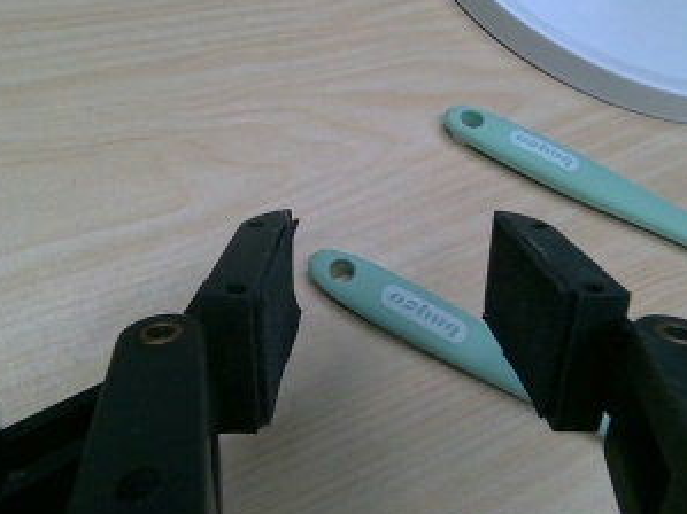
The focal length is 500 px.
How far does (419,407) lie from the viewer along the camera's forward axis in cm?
12.7

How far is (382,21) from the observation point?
0.640 ft

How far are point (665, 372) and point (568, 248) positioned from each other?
0.03 meters

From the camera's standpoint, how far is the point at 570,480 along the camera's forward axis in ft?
0.41

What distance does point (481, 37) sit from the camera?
199 millimetres

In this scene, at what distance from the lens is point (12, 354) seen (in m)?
0.12

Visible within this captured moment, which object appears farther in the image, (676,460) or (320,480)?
(320,480)

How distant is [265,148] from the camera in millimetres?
159

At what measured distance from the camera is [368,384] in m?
0.13

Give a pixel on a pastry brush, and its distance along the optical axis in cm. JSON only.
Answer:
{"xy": [414, 315], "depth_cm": 13.1}

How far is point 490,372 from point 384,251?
0.04 metres

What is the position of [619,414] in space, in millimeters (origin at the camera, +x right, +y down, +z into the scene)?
(42, 24, 74)

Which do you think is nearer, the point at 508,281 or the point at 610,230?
the point at 508,281

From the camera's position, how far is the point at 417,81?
0.598 feet

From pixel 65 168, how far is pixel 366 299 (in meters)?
0.10

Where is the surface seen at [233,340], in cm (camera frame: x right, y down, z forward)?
(-1.7, 1.3, 7.8)

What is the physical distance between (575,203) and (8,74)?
188mm

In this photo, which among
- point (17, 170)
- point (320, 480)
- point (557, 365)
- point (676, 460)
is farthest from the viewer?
point (17, 170)
